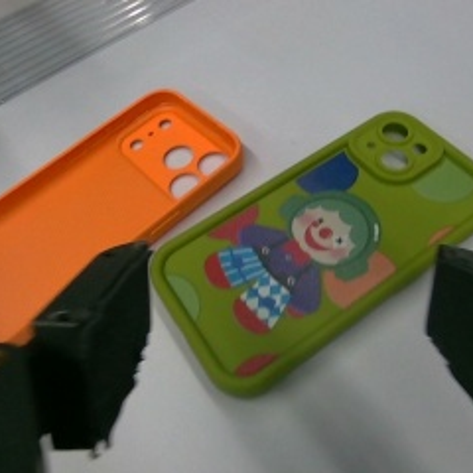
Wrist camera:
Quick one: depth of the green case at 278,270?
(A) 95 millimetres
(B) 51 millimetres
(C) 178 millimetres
C
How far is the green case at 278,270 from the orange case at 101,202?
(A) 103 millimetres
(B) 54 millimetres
A
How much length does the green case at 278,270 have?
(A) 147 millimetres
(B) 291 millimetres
A
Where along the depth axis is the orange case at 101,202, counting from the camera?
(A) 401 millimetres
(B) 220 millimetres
B
